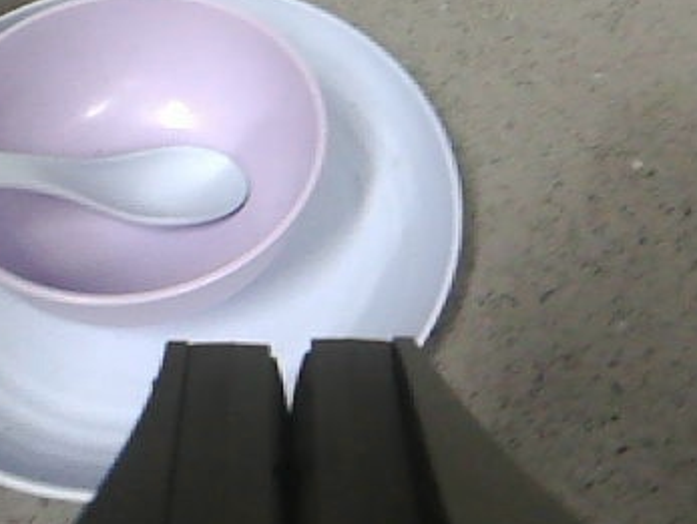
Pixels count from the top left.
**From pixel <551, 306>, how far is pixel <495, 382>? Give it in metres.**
0.039 metres.

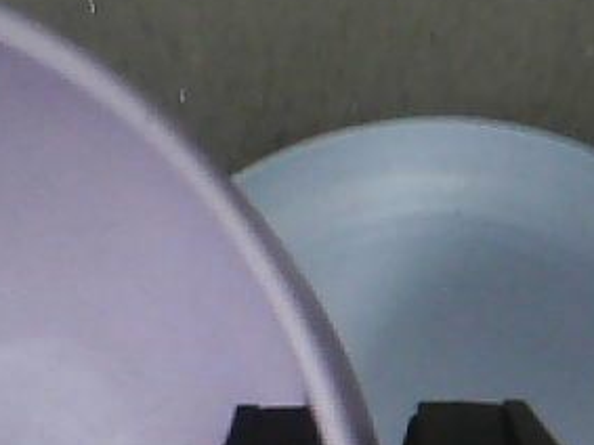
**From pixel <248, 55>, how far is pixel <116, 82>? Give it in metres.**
0.344 metres.

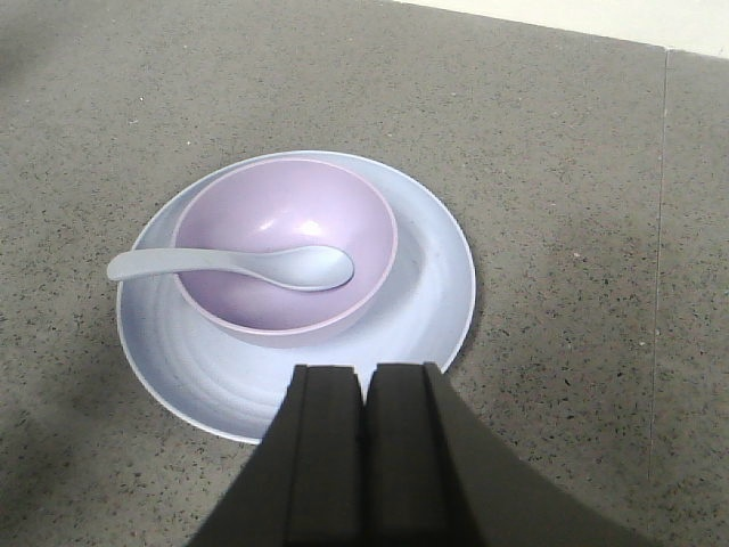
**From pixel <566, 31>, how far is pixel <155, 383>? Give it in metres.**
0.514 metres.

